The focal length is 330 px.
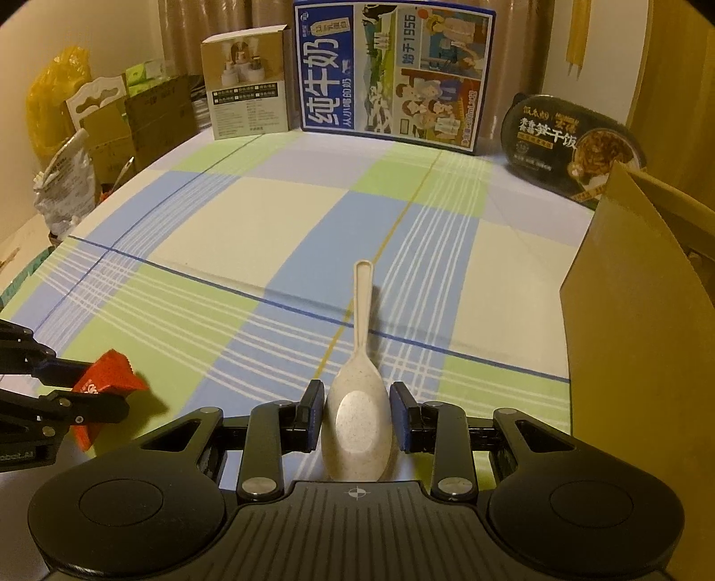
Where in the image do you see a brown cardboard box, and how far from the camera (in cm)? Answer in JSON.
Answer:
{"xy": [635, 322], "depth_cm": 12.3}

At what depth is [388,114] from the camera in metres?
0.422

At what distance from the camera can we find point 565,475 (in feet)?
0.174

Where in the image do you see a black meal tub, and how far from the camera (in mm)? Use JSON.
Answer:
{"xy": [572, 143], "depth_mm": 321}

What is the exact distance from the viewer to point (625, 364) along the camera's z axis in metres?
0.125

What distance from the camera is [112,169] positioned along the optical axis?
85.3cm

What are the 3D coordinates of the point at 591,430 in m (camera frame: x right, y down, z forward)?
(0.132, 0.068, 0.143)

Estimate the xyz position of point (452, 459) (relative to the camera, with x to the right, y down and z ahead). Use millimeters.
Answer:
(22, 33, 67)

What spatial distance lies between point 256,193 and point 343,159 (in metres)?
0.127

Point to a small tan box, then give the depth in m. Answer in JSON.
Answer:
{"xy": [244, 90], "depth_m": 0.420}

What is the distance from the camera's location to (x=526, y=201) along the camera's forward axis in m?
0.346

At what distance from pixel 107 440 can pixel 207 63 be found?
51.3 centimetres

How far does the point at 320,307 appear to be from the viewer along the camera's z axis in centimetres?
24.3

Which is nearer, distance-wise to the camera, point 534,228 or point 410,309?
point 410,309

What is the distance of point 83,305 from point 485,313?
0.357m

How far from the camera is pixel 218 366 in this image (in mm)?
208

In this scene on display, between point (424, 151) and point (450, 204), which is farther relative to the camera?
point (424, 151)

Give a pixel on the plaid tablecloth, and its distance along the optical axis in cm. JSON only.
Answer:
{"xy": [291, 215], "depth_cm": 32.2}

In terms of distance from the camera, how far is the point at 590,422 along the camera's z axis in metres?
0.147

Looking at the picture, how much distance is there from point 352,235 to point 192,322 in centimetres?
15.7

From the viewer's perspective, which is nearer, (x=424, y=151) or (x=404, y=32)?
(x=404, y=32)

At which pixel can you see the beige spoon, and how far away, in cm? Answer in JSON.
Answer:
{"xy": [358, 402], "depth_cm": 13.3}

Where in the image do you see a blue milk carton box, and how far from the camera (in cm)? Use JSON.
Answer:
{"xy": [393, 76], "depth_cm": 37.5}
